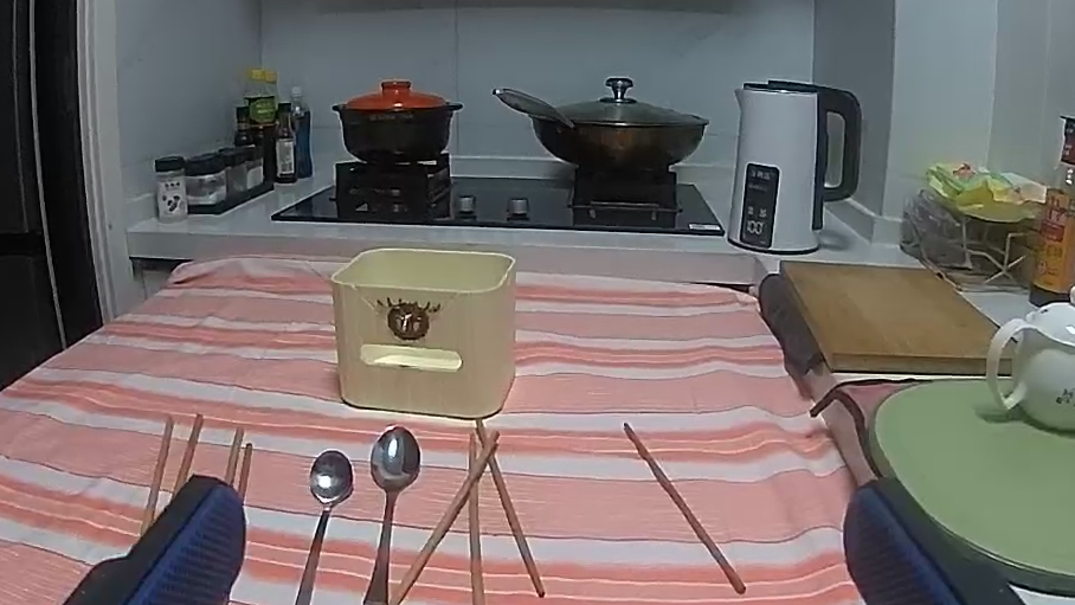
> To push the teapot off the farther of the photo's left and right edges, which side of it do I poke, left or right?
right
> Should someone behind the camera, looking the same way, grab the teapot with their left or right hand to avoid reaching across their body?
right
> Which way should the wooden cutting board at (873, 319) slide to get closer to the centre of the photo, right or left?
left
